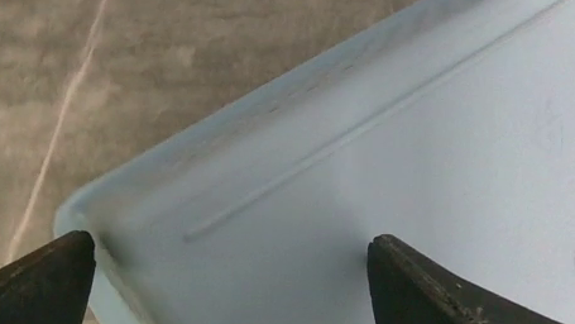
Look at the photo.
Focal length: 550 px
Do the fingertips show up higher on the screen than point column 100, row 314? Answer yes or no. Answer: Yes.
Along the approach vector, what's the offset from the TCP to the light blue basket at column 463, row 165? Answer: 3.0 cm.
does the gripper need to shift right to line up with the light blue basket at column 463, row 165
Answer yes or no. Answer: Yes.
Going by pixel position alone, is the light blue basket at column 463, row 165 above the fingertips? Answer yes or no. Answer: Yes.
